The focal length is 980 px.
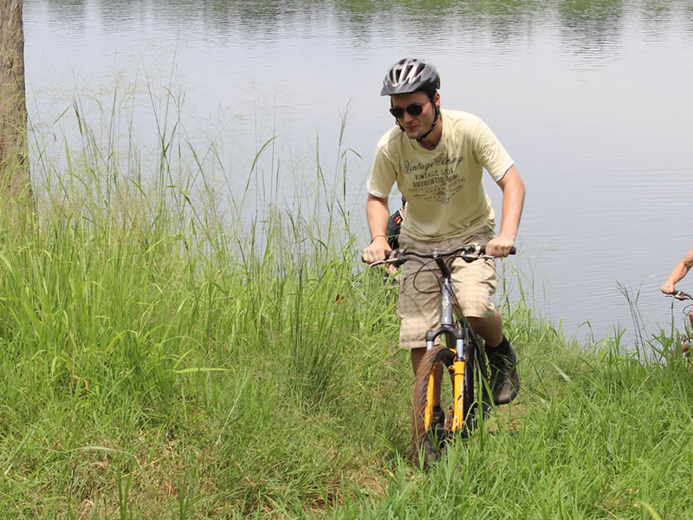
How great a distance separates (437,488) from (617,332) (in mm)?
3427

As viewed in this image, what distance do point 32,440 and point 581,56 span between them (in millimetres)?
22321

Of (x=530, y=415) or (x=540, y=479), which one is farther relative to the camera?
(x=530, y=415)

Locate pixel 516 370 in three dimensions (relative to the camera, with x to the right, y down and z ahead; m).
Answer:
(1.02, 0.66, 5.83)

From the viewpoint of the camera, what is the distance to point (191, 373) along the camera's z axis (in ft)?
14.6

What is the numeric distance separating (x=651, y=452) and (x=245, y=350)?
6.62 feet

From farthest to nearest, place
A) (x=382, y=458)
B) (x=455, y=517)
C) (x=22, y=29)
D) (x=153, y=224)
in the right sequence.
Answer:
1. (x=22, y=29)
2. (x=153, y=224)
3. (x=382, y=458)
4. (x=455, y=517)

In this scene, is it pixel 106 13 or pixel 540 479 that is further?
pixel 106 13

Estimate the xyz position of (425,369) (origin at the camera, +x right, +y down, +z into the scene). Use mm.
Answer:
(351, 485, 4320)

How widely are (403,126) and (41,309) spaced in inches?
74.0

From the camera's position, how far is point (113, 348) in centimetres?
436

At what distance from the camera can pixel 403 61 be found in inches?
179

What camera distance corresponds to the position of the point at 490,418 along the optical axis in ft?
15.2

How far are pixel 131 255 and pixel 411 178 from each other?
4.89 ft

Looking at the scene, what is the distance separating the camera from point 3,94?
5883 millimetres

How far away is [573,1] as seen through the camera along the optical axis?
35691 mm

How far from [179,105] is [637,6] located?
109ft

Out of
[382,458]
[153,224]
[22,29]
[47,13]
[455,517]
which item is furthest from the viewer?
[47,13]

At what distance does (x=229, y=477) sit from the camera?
4.03m

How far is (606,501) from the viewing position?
3908 mm

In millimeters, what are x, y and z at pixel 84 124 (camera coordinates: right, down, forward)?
(-1479, -766, 5566)

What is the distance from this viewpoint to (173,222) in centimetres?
594

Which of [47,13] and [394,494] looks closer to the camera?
[394,494]
